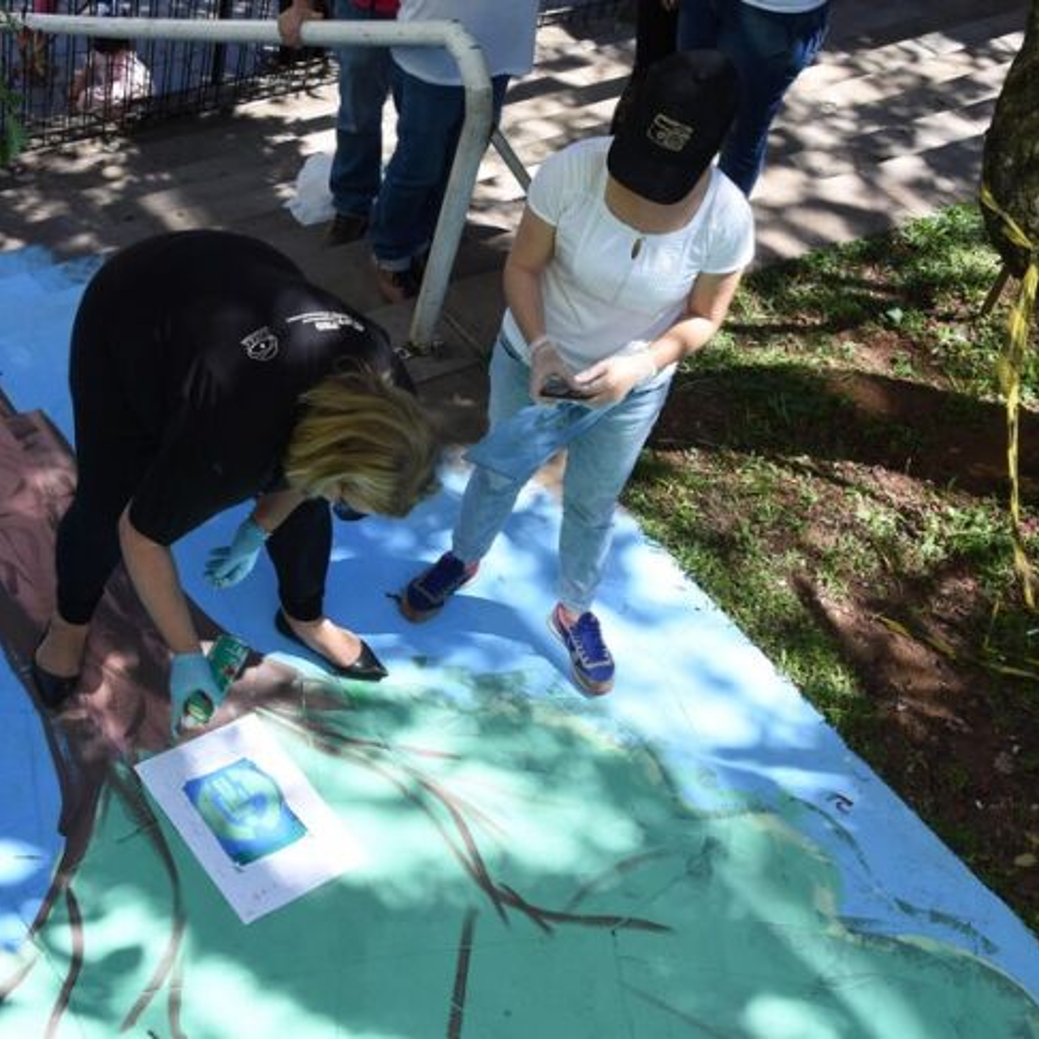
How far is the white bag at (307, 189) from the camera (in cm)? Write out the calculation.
Endpoints: (308, 155), (310, 227)
Real size ≈ 25.5 cm
Apparent size = √((310 - 308)² + (227 - 155)²) = 72 px
Focal length ≈ 1460 px
Depth = focal length × real size / apparent size = 1460 × 25.5 / 72 = 517.1 cm
